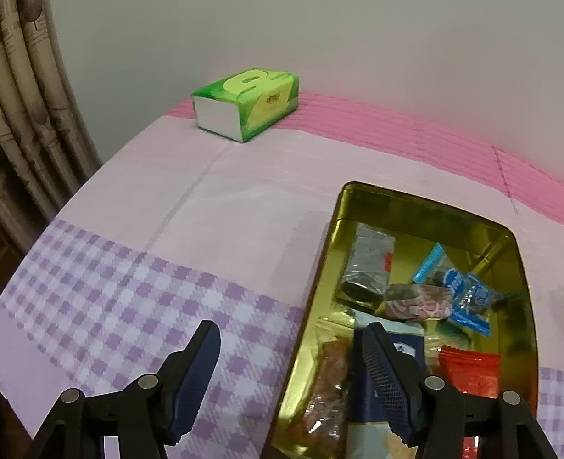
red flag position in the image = not in frame
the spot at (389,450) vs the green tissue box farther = the green tissue box
